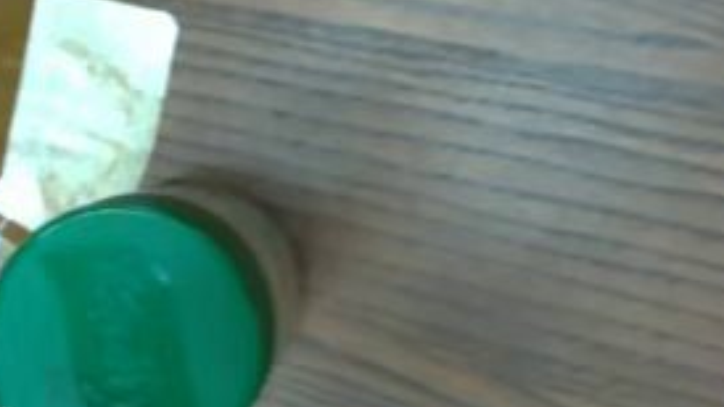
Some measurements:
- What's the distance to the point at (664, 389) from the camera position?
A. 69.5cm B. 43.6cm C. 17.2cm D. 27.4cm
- D. 27.4cm
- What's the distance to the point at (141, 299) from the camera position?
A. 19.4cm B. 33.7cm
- A. 19.4cm
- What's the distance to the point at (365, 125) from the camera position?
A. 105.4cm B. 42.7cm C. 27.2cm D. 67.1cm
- C. 27.2cm
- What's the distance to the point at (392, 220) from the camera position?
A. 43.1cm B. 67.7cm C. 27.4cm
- C. 27.4cm
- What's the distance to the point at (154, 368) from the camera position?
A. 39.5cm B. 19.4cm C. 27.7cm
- B. 19.4cm
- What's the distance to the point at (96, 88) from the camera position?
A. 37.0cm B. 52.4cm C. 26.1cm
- C. 26.1cm
